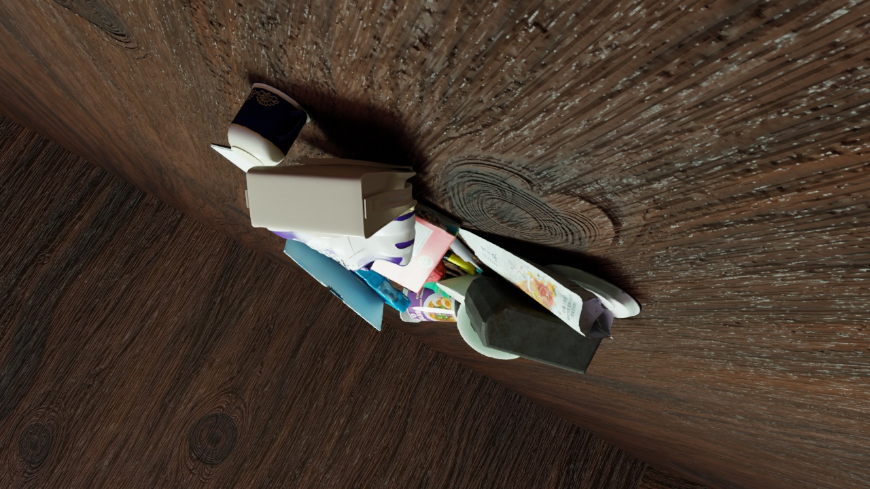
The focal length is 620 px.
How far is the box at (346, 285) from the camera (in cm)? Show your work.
Edge pixels: (287, 239), (383, 315)
True size ≈ 21.5 cm
Size in the image = √((383 - 287)² + (315 - 239)²) = 122 px
Depth = focal length × true size / size in the image = 620 × 21.5 / 122 = 109.3 cm
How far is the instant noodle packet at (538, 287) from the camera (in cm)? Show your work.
Edge pixels: (461, 229), (608, 336)
True size ≈ 27.3 cm
Size in the image = √((608 - 461)² + (336 - 229)²) = 182 px
Depth = focal length × true size / size in the image = 620 × 27.3 / 182 = 93.0 cm
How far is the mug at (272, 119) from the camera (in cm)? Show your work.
Edge pixels: (284, 93), (249, 155)
True size ≈ 9.4 cm
Size in the image = √((284 - 249)² + (155 - 93)²) = 71 px
Depth = focal length × true size / size in the image = 620 × 9.4 / 71 = 82.1 cm
